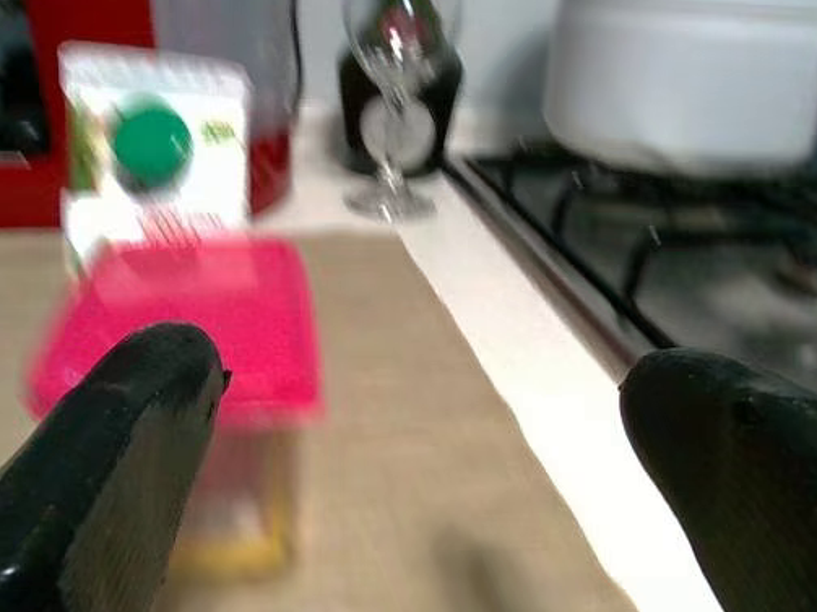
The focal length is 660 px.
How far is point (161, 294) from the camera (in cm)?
18.0
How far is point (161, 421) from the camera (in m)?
0.076
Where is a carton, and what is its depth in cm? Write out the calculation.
Pixel: (150, 153)
Opposite edges: (70, 158), (246, 154)
Apparent size = sqrt((246 - 70)^2 + (158 - 154)^2) = 176 px
Physical size: about 6.5 cm
Distance = focal length * physical size / apparent size = 660 * 6.5 / 176 = 24.4 cm
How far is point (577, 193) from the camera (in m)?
0.425
